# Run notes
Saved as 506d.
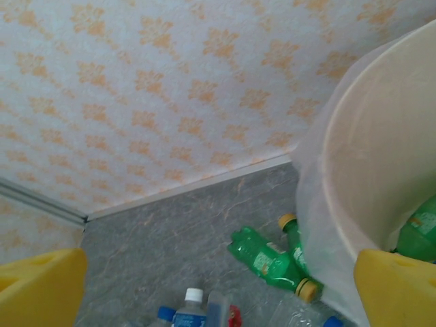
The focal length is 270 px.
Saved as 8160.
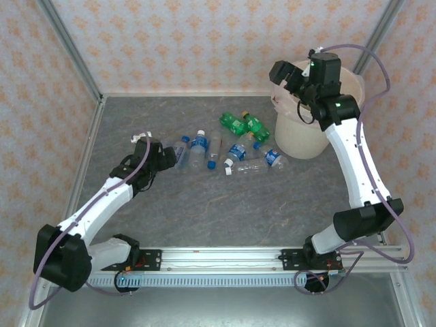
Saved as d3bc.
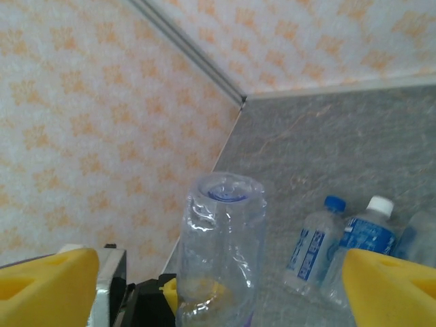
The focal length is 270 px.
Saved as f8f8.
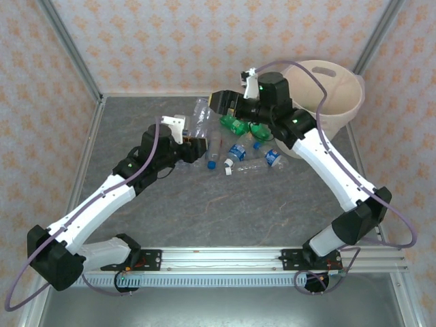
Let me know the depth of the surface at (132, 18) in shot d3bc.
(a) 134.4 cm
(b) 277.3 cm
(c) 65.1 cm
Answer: c
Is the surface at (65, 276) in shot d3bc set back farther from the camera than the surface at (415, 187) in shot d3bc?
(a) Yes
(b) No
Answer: b
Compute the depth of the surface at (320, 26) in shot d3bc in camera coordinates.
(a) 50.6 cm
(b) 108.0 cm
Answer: a
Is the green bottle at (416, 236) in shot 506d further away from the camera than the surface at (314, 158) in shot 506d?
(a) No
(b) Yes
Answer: b
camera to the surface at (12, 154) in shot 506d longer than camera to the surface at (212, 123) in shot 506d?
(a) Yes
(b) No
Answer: a
